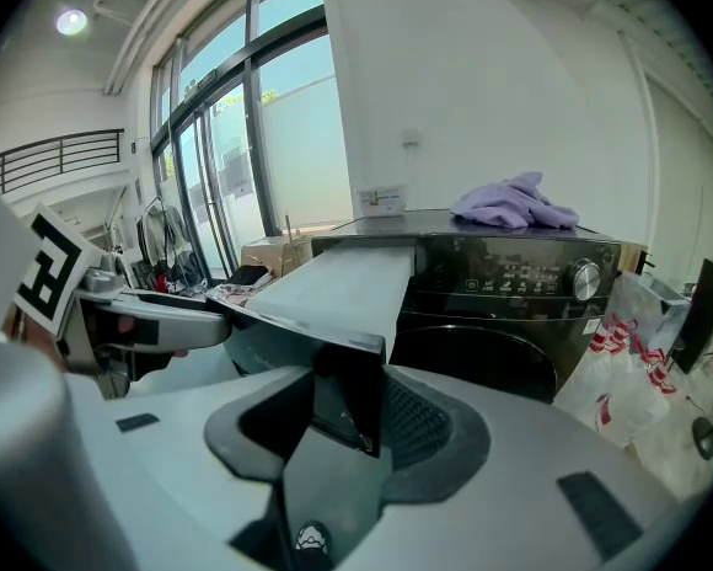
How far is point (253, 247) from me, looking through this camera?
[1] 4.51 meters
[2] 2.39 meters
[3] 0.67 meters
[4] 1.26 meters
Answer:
[4]
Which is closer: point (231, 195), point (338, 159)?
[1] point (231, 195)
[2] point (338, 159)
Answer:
[2]
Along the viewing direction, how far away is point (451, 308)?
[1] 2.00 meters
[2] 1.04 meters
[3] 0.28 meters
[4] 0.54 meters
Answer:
[3]
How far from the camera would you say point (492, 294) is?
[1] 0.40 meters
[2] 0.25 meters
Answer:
[2]
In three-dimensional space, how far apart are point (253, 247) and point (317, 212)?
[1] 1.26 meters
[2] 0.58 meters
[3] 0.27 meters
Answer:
[2]
